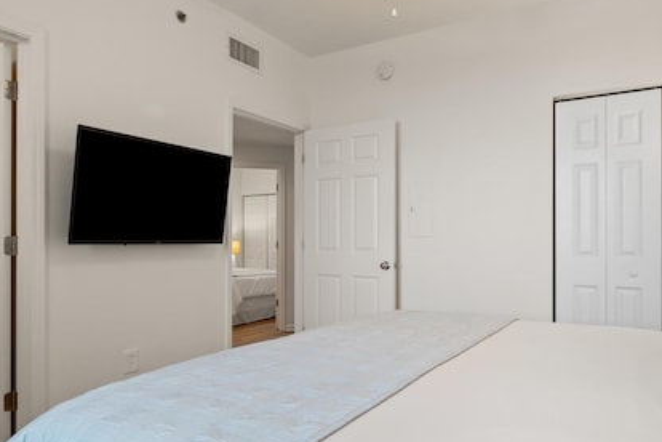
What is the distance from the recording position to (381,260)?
12.8 ft

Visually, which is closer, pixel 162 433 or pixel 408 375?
pixel 162 433

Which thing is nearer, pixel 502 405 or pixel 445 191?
pixel 502 405

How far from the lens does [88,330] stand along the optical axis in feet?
8.97

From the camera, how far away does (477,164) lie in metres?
3.58

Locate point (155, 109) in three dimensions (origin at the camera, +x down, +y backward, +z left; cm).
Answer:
(-69, -318, 109)

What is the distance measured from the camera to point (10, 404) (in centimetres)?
252

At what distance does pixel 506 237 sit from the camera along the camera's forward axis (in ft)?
11.3

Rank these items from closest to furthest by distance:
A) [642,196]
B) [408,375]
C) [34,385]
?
1. [408,375]
2. [34,385]
3. [642,196]

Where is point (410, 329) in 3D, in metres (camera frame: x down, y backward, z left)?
(0.48, -2.09, -0.36)

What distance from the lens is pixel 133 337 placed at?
9.70 feet

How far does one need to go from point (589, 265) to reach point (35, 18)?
3.53 meters

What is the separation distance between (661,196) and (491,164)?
3.68 feet

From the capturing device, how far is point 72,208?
2.58m

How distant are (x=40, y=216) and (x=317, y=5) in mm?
2273

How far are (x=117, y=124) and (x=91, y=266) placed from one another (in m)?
0.84

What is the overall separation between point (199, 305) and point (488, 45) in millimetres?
2822

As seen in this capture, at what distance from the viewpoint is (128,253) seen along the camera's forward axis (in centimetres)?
298

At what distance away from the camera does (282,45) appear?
4206 mm

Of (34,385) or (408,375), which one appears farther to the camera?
(34,385)

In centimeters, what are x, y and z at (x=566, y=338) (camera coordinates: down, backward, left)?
(49, -189, -98)

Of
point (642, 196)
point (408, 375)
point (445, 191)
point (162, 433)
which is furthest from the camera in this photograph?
point (445, 191)

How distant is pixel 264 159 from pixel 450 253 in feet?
11.8
